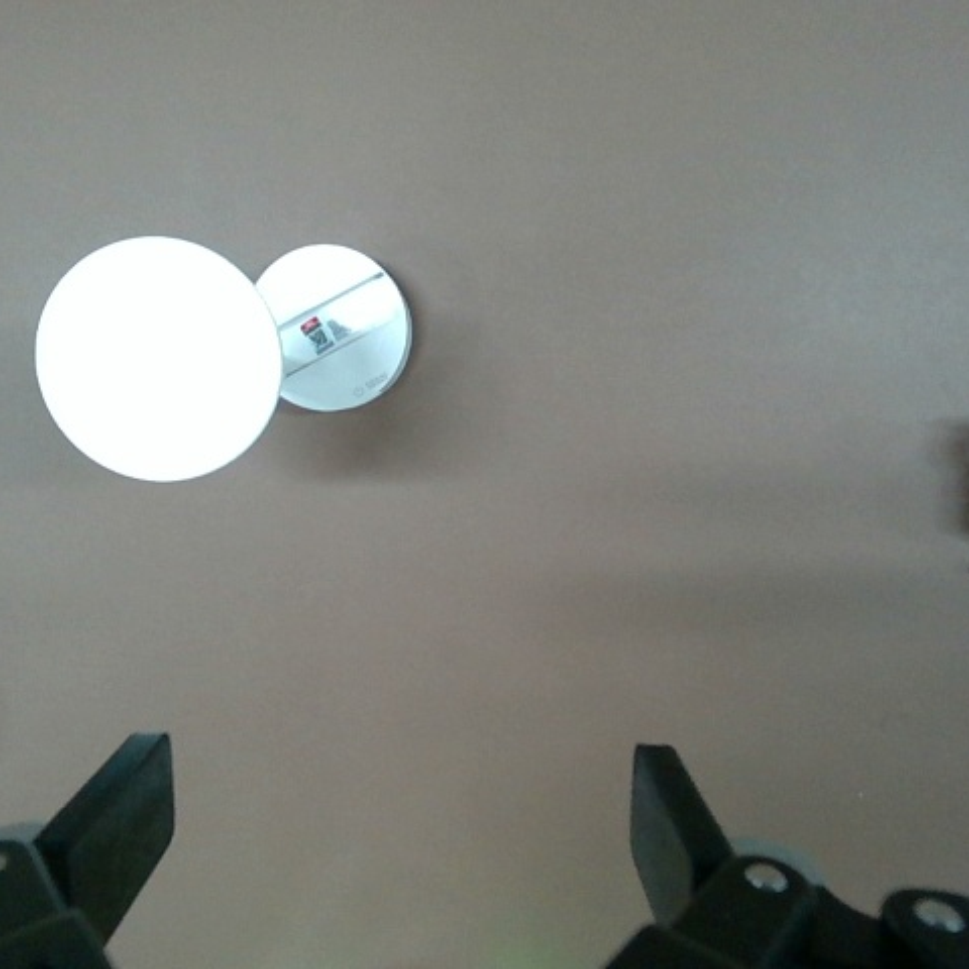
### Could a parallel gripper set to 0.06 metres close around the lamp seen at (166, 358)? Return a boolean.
False

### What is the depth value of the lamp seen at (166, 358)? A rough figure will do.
0.38 metres.

